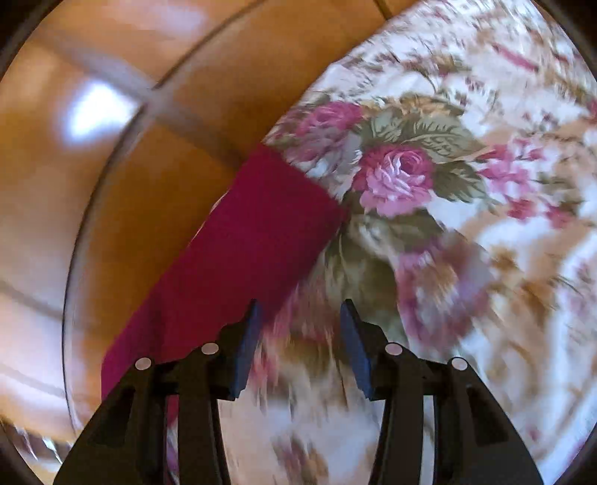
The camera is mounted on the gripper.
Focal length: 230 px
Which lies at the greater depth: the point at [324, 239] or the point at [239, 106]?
I'd go with the point at [239, 106].
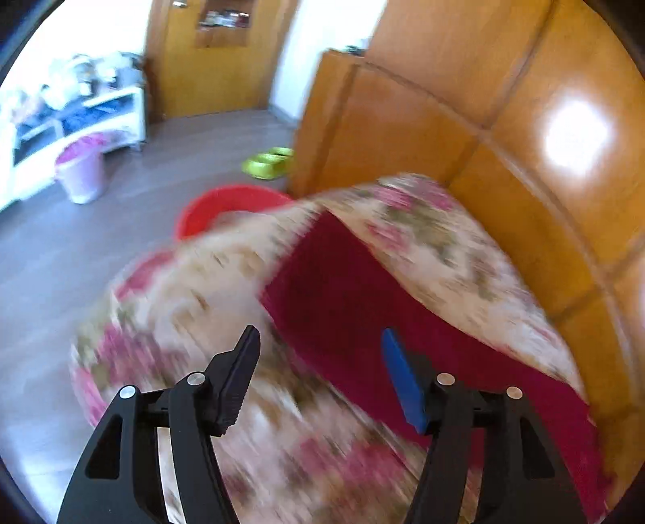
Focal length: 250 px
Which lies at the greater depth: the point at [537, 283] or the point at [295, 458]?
I'd go with the point at [537, 283].
